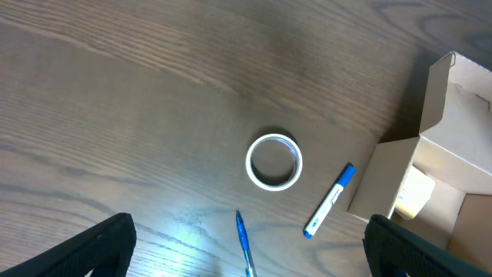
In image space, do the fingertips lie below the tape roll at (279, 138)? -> yes
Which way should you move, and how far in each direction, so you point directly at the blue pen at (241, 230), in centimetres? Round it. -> 1 centimetre to the left, then 23 centimetres down
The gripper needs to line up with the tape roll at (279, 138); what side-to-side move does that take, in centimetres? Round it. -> 5 centimetres to the right
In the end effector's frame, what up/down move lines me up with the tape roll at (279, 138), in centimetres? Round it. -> 11 centimetres down
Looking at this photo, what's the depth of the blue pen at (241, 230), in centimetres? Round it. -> 40 centimetres
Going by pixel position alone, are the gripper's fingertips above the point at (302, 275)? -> yes
